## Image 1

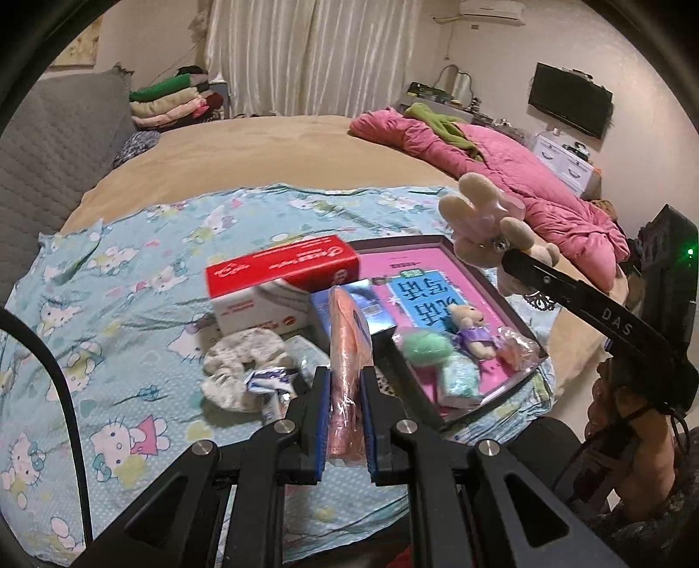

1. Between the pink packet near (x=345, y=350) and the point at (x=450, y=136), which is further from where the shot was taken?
point at (x=450, y=136)
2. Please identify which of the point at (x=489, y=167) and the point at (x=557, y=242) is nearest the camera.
point at (x=557, y=242)
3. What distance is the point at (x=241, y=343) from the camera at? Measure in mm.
280
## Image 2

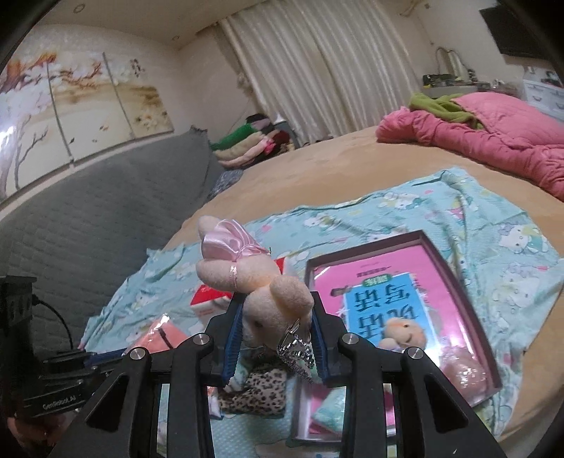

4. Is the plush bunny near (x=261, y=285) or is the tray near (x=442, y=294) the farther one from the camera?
tray
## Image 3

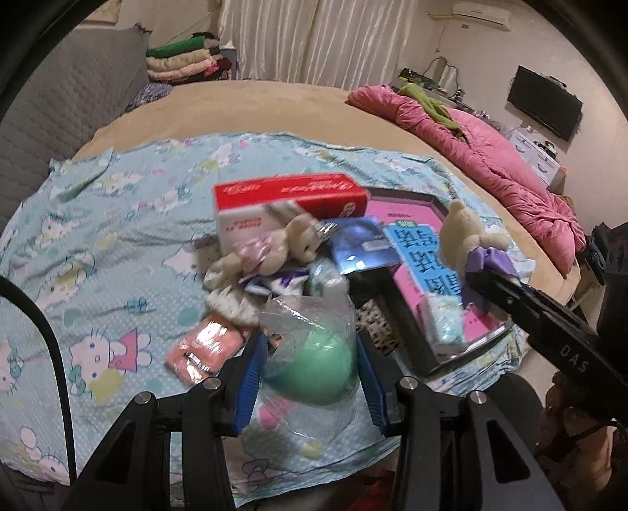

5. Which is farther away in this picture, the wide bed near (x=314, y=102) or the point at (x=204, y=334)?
wide bed near (x=314, y=102)
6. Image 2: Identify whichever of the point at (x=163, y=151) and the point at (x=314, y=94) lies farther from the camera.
point at (x=314, y=94)
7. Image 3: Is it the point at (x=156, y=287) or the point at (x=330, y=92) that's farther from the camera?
point at (x=330, y=92)
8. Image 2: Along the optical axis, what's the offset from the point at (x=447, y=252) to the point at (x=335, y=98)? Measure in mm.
1982
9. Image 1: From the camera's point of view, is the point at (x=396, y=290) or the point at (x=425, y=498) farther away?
point at (x=396, y=290)
